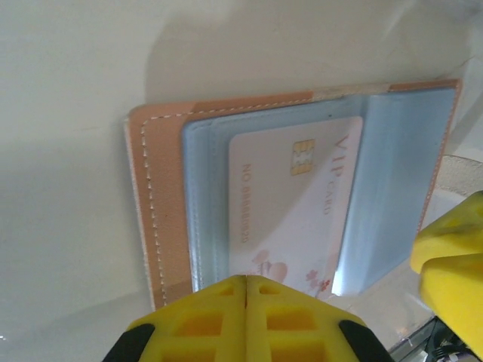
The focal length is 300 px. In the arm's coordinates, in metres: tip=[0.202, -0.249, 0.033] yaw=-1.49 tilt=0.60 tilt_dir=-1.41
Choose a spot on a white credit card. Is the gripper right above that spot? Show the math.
White credit card: at (292, 173)
Spot straight below the gripper: (233, 276)
Error right in the image ≈ 0.023 m
Error up in the image ≈ 0.032 m
Image right, in the arm's axes = (cos(yaw), sin(yaw)) = (cos(-1.49), sin(-1.49)) = (0.081, -0.997)
Image up, in the arm's axes = (-sin(yaw), cos(yaw)) = (0.997, 0.081)
Move = error right × image right + error up × image up = 0.023 × (0.081, -0.997) + 0.032 × (0.997, 0.081) = (0.034, -0.020) m
Goal = tip + move = (0.202, -0.249) + (0.034, -0.020) = (0.236, -0.269) m
Distance to move = √(0.034² + (-0.020)²) = 0.039 m
Lined up (within 0.02 m)? 0.039 ≥ 0.02, so no
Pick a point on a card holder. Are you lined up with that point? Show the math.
Card holder: at (404, 122)
Spot straight below the gripper: (233, 276)
Error right in the image ≈ 0.085 m
Error up in the image ≈ 0.041 m
Image right, in the arm's axes = (cos(yaw), sin(yaw)) = (cos(-1.49), sin(-1.49)) = (0.081, -0.997)
Image up, in the arm's axes = (-sin(yaw), cos(yaw)) = (0.997, 0.081)
Move = error right × image right + error up × image up = 0.085 × (0.081, -0.997) + 0.041 × (0.997, 0.081) = (0.048, -0.081) m
Goal = tip + move = (0.202, -0.249) + (0.048, -0.081) = (0.250, -0.330) m
Distance to move = √(0.048² + (-0.081)²) = 0.094 m
Lined up (within 0.02 m)? 0.094 ≥ 0.02, so no
